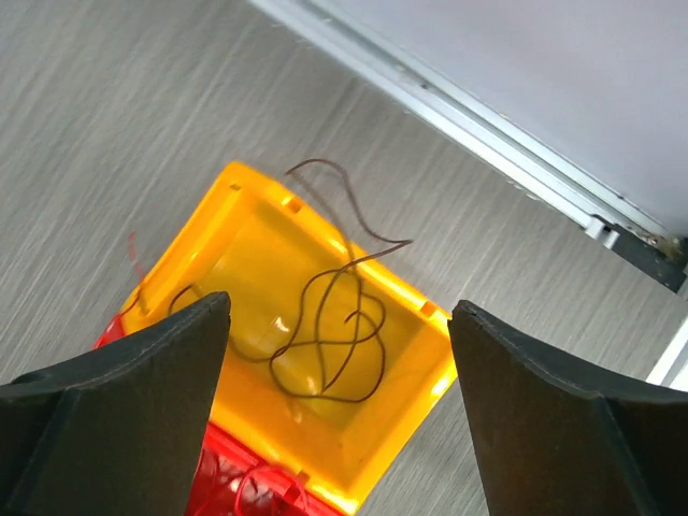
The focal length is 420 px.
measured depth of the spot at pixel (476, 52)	269 mm.
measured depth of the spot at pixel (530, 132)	303 mm.
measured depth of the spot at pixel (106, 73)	290 mm.
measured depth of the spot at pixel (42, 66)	288 mm.
